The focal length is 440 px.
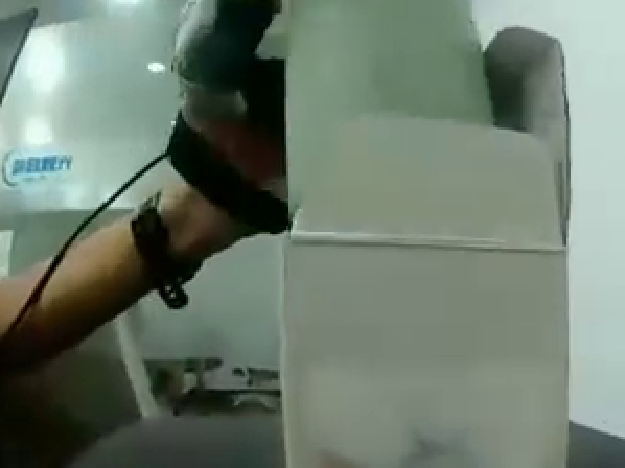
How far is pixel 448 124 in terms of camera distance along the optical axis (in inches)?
3.85

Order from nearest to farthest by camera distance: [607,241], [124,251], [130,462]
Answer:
1. [124,251]
2. [130,462]
3. [607,241]

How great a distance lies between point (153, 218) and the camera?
0.29m

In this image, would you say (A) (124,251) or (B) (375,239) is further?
(A) (124,251)

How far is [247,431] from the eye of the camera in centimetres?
59.8

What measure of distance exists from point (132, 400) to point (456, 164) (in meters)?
1.03

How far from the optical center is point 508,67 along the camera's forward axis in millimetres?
113

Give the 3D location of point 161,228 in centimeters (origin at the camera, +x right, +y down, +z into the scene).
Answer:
(-10.4, -0.7, 29.4)

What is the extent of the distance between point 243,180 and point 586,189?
1.836 ft

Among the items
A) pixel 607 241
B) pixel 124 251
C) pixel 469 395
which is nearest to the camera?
pixel 469 395

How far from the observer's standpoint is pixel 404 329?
8.3 centimetres

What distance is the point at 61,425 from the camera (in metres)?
0.89

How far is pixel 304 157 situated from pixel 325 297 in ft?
0.12

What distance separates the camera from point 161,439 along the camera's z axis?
53.2 cm

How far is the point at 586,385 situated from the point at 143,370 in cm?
91.9

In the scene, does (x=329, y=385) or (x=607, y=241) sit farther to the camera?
(x=607, y=241)

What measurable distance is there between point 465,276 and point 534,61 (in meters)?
0.07

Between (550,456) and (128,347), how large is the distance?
1024 millimetres

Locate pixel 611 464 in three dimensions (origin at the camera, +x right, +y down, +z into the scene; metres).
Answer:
(0.315, 0.245, 0.348)

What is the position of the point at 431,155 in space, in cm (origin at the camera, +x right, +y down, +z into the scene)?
(2.5, -1.8, 9.5)

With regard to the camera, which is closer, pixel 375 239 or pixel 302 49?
pixel 375 239

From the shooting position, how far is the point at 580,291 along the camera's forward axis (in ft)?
1.91

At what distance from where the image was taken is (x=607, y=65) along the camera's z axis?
1.775 feet
